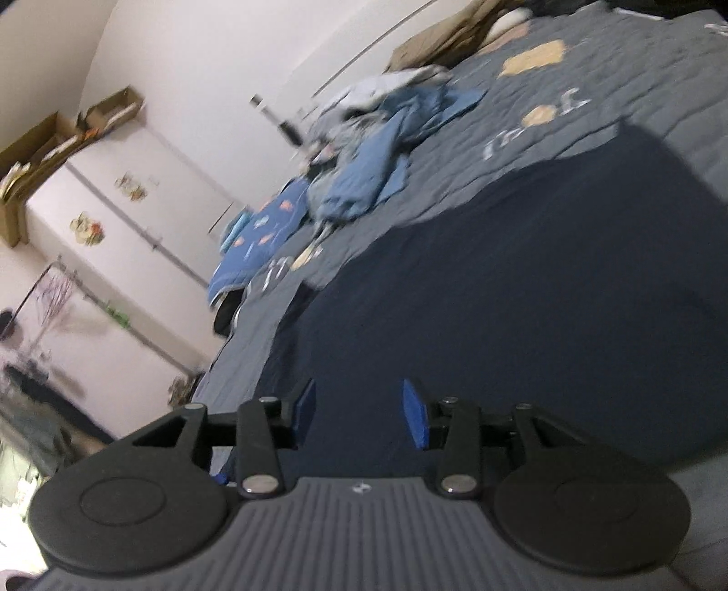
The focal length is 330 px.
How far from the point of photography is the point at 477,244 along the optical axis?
12.65 inches

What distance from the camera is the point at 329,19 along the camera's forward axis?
4.309 feet

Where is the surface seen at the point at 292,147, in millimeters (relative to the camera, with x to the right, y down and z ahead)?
(-439, -1020, 1997)

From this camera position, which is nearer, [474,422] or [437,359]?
[474,422]

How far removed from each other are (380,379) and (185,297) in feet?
6.491

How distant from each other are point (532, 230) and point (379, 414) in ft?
0.685

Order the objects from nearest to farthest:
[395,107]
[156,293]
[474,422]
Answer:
[474,422] → [395,107] → [156,293]

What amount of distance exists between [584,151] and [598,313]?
23.5cm

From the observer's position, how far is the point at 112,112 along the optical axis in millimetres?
1713

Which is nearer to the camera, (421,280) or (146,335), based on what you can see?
(421,280)

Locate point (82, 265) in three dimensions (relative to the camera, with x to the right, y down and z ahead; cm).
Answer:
(-166.6, -24.0, 151.5)

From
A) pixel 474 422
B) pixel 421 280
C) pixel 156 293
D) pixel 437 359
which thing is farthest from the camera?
pixel 156 293

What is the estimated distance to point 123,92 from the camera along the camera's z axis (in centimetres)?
170.9

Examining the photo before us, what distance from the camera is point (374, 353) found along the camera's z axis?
33.5 centimetres

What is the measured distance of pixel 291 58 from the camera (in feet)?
5.022

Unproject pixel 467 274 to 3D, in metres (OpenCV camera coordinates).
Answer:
(0.101, -0.030, 0.307)

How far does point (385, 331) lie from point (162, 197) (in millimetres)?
2270

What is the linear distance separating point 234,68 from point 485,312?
2176 mm

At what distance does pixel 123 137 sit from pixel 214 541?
277.4 centimetres

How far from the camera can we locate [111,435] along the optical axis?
1.573 meters

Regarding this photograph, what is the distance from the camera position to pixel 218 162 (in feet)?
7.118

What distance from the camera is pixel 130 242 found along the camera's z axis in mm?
1729

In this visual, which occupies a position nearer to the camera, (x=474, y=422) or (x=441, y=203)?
(x=474, y=422)
